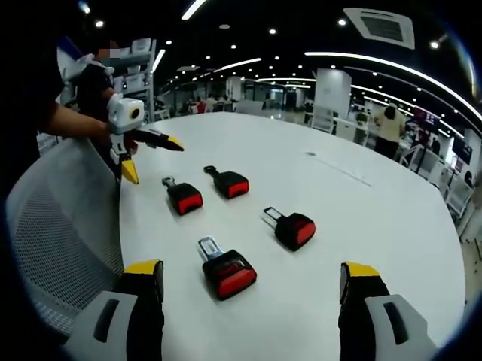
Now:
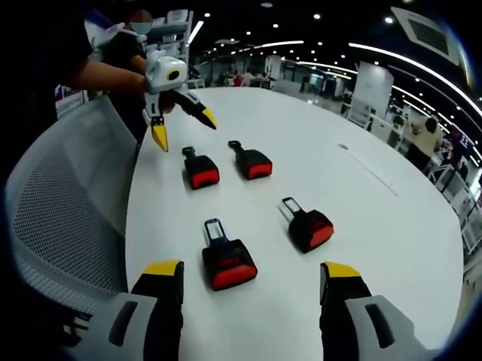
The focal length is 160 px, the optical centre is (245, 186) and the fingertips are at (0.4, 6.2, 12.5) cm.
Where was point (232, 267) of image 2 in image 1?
[233, 274]
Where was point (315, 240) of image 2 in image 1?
[301, 238]
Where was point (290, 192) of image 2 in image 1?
[269, 202]
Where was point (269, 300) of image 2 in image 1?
[272, 298]
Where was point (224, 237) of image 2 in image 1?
[218, 251]
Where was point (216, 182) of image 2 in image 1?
[200, 205]
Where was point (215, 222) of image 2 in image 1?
[208, 239]
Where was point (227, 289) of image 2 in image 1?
[233, 297]
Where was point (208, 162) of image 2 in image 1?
[190, 188]
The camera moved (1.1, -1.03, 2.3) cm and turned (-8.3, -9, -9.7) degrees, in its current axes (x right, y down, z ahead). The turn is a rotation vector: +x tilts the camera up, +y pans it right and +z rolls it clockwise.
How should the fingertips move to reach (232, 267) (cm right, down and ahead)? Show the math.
Match in image 1: (233, 274)
Lens distortion: large, but it mostly cancels out here
With the camera's turn undone = (233, 274) rotated by (8.3, 9, 9.7) degrees = (246, 245)
Disparity in y = 245 − 267 = -22 px
Pixels from centre = 245 − 186 = 59 px
Depth = (focal length × move down − pixels from centre × move ahead) ÷ disparity = (160 × (-1.03) − 59 × 2.3) ÷ (-22) = (-164.8 − 135.7) ÷ (-22) = -300.5 ÷ (-22) = 13.7 cm
Right of the camera ≈ -1.3 cm
Down from the camera ≈ 7.6 cm
From the fingertips = (right, down, depth) − fingertips = (-1.3, 7.6, 13.7) − (0.4, 6.2, 12.5) = (-1.7, 1.4, 1.2) cm
Would the fingertips close on that exact spot? maybe
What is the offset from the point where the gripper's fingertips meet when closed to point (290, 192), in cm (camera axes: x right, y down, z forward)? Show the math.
Match in image 1: (269, 202)
Lens distortion: small
With the camera's turn undone = (269, 202) rotated by (8.3, 9, 9.7) degrees = (294, 185)
Disparity in y = 185 − 192 = -7 px, too small to triangulate
Estimated depth ≈ 27.3 cm
Right of the camera = (x − centre x) × depth ÷ focal length = (290 − 245) × 27.3 ÷ 160 = 7.7 cm
Down from the camera = (y − centre y) × depth ÷ focal length = (192 − 186) × 27.3 ÷ 160 = 1.0 cm
From the fingertips = (right, down, depth) − fingertips = (7.7, 1.0, 27.3) − (0.4, 6.2, 12.5) = (7.3, -5.2, 14.8) cm
Would the fingertips close on that exact spot? no
